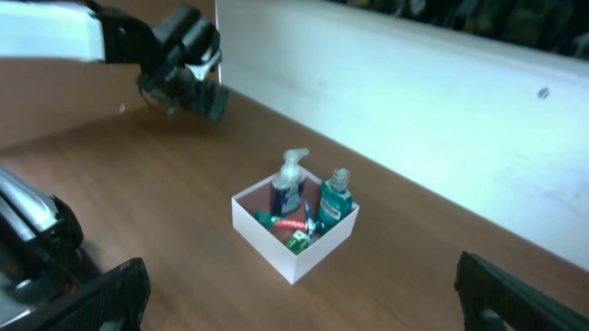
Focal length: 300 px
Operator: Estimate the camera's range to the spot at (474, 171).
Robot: ~29.4 in
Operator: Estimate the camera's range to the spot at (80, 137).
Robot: ~35.1 in
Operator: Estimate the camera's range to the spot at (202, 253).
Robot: ~24.1 in
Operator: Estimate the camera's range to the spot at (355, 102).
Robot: ~35.2 in
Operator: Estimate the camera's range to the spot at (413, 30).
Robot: ~28.1 in
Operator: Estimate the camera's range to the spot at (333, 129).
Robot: ~39.1 in
